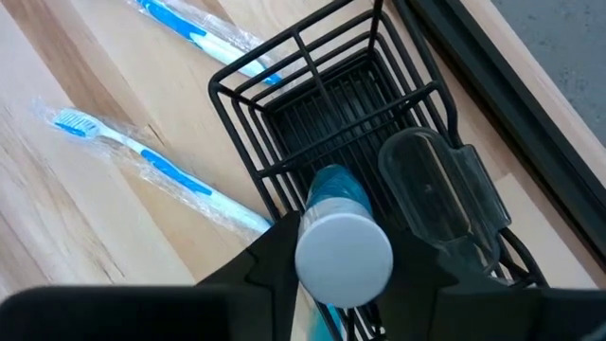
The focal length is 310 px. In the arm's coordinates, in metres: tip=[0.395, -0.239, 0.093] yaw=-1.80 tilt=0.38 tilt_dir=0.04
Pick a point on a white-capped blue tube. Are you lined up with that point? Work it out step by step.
White-capped blue tube: at (343, 248)
Going straight down, the gripper lands at: (333, 223)
Gap right in the picture: about 0.003 m
Gap up in the picture: about 0.000 m
Picture right, in the arm's axes = (cos(yaw), sin(yaw)) = (cos(-1.80), sin(-1.80)) = (-0.227, -0.974)
Picture up, in the arm's axes = (-sin(yaw), cos(yaw)) = (0.974, -0.227)
Move = gap right * picture right + gap up * picture up = 0.003 * (-0.227, -0.974) + 0.000 * (0.974, -0.227) = (-0.001, -0.003) m
New position = tip + move = (0.395, -0.239) + (-0.001, -0.003) = (0.394, -0.242) m
Distance to move = sqrt((-0.001)^2 + (-0.003)^2) = 0.003 m
Lined up (within 0.02 m)? 0.003 < 0.02, so yes
